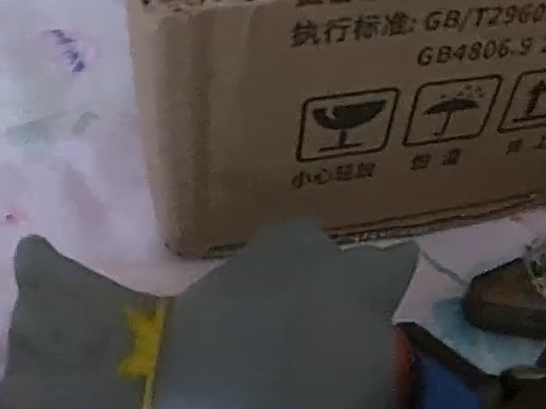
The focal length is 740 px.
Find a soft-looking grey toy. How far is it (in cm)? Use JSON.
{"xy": [268, 379], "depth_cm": 11.6}
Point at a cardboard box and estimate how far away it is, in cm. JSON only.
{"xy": [367, 97], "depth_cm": 14.0}
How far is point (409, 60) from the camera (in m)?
0.14
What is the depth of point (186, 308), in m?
0.12
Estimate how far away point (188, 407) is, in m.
0.12
